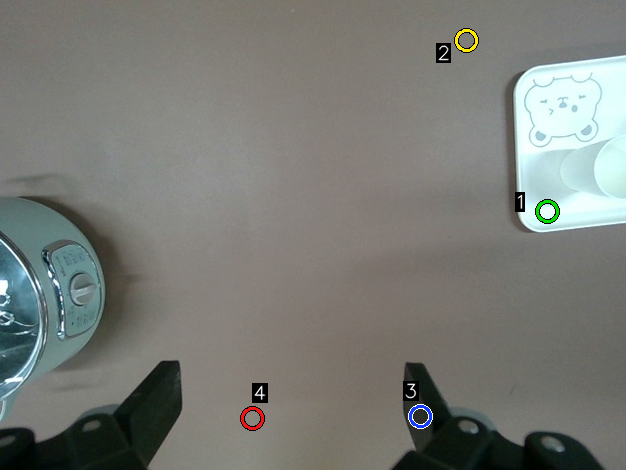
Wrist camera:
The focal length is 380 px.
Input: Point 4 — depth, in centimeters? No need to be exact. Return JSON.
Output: {"value_cm": 58}
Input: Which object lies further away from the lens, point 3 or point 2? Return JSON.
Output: {"value": "point 2"}
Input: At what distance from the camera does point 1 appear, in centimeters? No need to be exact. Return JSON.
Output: {"value_cm": 53}
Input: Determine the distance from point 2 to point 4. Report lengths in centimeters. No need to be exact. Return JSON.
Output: {"value_cm": 62}
